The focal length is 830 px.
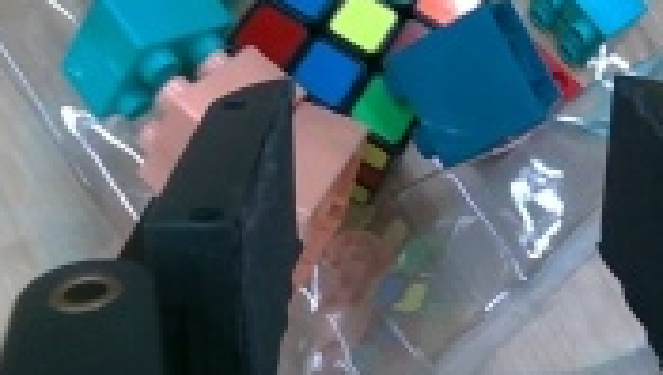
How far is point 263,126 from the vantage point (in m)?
0.09

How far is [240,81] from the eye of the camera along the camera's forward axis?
0.20m

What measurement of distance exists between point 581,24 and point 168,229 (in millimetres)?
232

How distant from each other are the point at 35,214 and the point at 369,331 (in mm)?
106

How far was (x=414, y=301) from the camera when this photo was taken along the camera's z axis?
0.26 meters

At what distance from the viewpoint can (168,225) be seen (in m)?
0.07

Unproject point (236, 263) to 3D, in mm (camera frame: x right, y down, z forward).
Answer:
(-8, 6, 75)

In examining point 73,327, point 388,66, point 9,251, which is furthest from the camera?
point 9,251

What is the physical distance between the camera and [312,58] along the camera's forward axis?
0.715 feet

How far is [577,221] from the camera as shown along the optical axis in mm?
274

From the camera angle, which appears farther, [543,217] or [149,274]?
[543,217]

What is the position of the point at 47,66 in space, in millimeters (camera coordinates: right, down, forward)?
(-91, -39, 268)

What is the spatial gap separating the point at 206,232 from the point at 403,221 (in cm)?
19.7

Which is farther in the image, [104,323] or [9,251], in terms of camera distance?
[9,251]

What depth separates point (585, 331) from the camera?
0.872 ft

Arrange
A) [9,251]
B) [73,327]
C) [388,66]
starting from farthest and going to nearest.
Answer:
[9,251] → [388,66] → [73,327]

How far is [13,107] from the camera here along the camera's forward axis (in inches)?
10.38

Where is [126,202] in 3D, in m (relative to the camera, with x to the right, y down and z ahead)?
(-0.062, 0.004, 0.260)

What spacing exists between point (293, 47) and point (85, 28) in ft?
0.17

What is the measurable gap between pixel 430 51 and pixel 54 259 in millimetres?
130

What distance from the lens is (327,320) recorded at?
257mm

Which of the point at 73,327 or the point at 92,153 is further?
the point at 92,153

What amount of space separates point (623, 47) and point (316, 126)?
0.501ft
